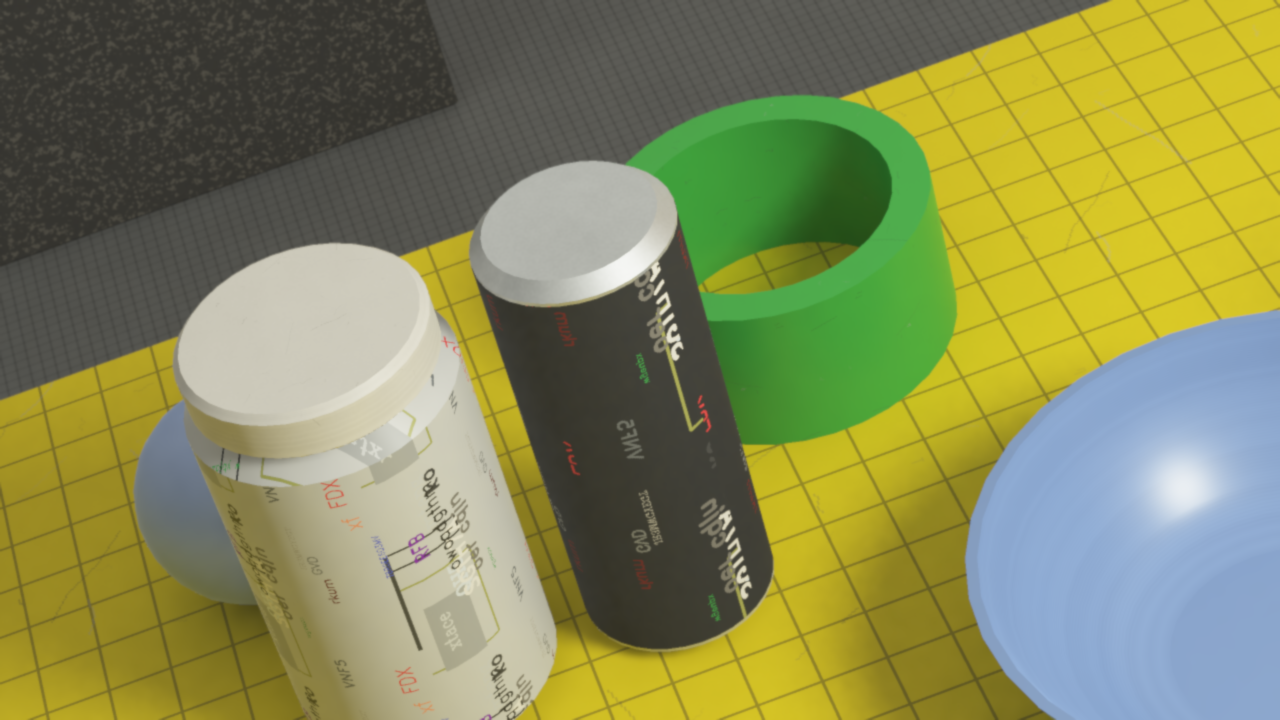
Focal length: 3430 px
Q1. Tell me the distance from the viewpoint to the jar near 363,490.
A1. About 0.838 m.

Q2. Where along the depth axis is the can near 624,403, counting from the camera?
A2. About 0.855 m.

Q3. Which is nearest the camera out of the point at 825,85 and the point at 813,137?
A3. The point at 813,137.

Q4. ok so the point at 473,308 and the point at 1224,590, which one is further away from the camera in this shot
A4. The point at 473,308.

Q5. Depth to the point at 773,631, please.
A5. About 0.917 m.

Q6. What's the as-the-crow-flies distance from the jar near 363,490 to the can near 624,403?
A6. About 0.069 m.

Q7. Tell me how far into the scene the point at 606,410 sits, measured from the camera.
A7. About 0.856 m.

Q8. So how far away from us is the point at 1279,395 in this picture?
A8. About 0.901 m.

